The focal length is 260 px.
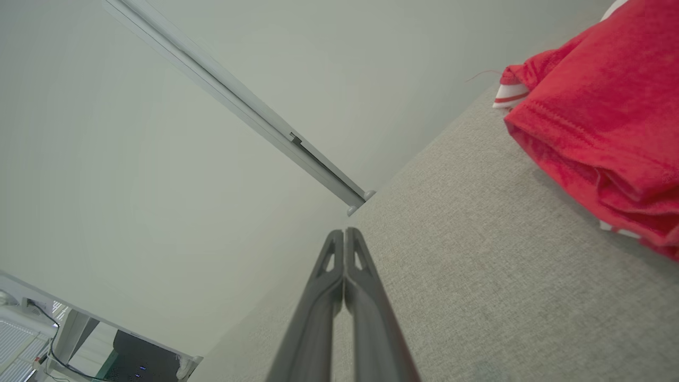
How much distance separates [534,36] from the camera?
1.821 ft

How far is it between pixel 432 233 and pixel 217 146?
2.027 ft

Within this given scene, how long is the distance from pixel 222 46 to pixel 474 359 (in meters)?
0.709

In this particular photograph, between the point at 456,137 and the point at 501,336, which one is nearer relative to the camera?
the point at 501,336

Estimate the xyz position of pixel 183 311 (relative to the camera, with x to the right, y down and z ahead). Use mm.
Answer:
(-569, 366, 948)

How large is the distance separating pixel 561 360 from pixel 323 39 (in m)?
0.649

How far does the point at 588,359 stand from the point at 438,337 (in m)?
0.081

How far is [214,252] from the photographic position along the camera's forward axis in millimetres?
828

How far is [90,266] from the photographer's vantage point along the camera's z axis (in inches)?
33.53

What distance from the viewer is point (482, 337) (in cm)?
16.1

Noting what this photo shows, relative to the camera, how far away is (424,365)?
176 mm

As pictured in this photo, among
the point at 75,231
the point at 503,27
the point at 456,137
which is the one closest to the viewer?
the point at 456,137

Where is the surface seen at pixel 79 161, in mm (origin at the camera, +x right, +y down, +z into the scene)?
(-710, -138, 690)

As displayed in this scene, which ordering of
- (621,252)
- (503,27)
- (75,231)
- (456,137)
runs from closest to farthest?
(621,252) < (456,137) < (503,27) < (75,231)

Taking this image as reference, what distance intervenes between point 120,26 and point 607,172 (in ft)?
2.778

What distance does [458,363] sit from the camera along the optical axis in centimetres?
16.2

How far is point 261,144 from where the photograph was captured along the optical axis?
2.210 feet

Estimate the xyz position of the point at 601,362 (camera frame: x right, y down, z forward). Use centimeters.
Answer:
(12.3, 7.0, 11.5)

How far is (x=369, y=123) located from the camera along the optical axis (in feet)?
2.126

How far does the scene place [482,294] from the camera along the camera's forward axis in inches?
6.96

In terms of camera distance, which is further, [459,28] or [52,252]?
[52,252]

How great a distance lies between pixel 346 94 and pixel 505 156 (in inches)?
18.03

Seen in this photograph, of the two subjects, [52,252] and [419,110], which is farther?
[52,252]
